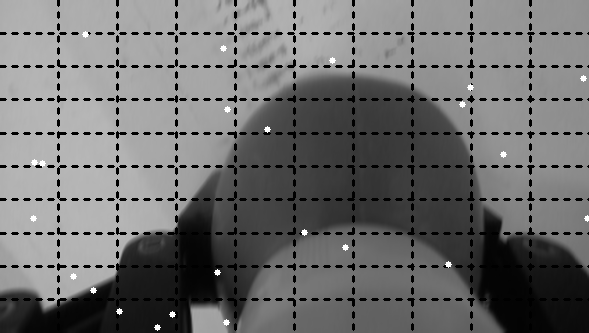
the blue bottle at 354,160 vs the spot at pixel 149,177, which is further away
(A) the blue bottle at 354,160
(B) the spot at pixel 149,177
B
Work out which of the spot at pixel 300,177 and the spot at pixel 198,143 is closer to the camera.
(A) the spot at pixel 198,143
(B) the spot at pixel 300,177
B
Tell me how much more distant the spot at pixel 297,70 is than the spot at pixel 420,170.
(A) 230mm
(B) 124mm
B
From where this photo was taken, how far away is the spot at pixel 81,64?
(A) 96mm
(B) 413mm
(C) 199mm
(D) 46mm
C
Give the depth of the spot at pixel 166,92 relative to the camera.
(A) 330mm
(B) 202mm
B
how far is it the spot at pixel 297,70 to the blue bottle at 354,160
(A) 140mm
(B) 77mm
A
